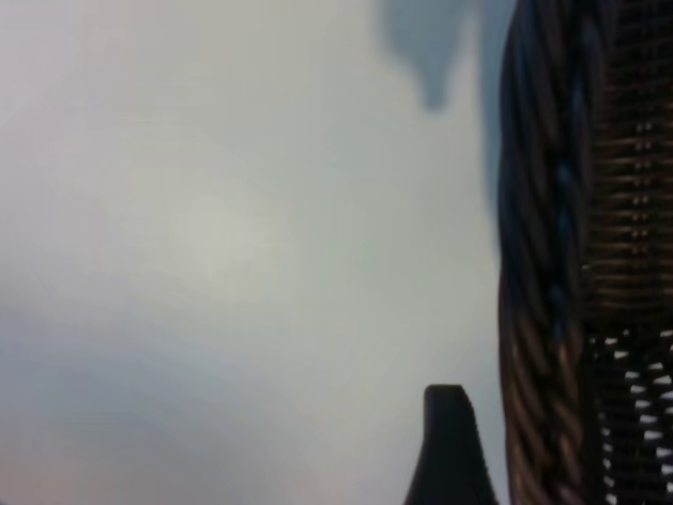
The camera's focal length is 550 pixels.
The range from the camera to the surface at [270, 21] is 183 millimeters.
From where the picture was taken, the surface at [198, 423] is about 239 millimeters away.
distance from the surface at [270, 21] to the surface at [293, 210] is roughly 65 millimeters
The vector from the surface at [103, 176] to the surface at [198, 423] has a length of 110 millimeters.
